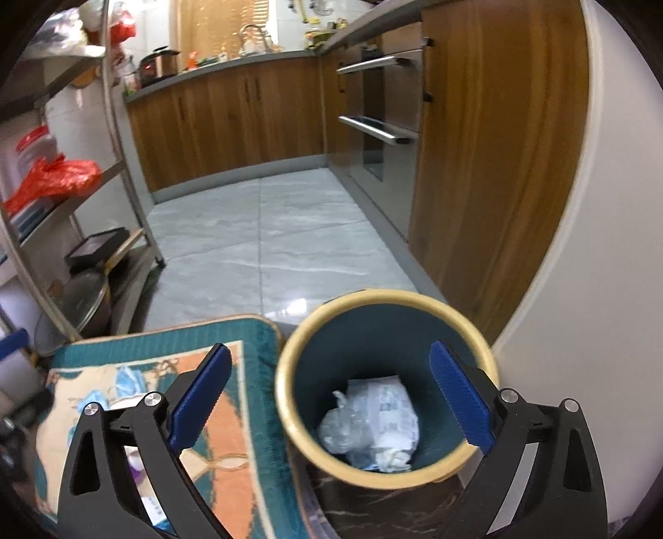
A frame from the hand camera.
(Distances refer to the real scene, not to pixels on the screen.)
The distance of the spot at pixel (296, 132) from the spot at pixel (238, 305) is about 115.2 centimeters.
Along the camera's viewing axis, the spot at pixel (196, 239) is 100.1 centimeters out.
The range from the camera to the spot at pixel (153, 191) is 132.9 centimeters.
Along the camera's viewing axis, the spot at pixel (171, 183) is 134.0 centimeters out.
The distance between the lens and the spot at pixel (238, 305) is 70.7 centimeters.
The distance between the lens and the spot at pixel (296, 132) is 136.6 centimeters.
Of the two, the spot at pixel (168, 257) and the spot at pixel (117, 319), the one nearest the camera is the spot at pixel (117, 319).
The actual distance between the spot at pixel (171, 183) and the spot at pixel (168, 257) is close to 75.8 centimeters.
